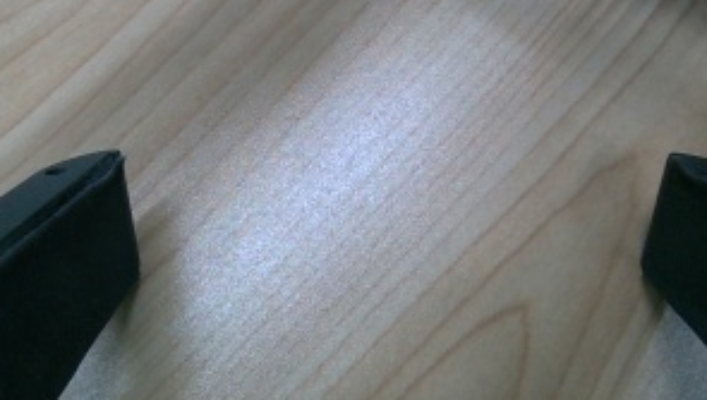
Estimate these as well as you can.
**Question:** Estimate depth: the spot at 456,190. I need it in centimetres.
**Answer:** 10.1 centimetres

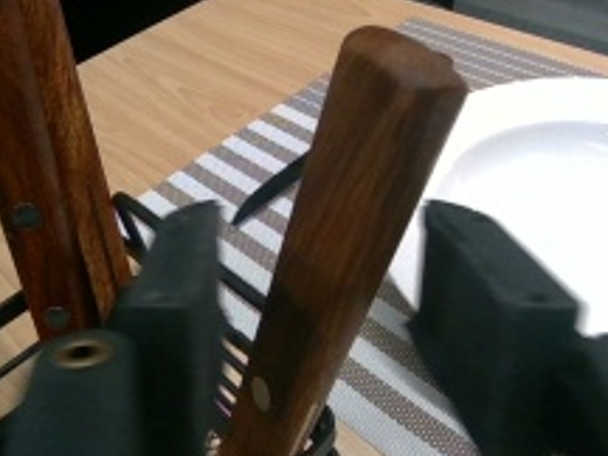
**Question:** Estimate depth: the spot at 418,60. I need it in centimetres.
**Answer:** 6.9 centimetres

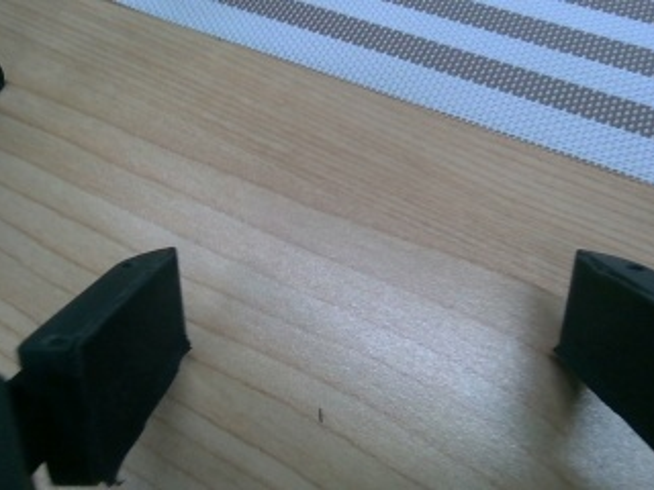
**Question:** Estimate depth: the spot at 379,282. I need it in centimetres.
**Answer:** 10.4 centimetres

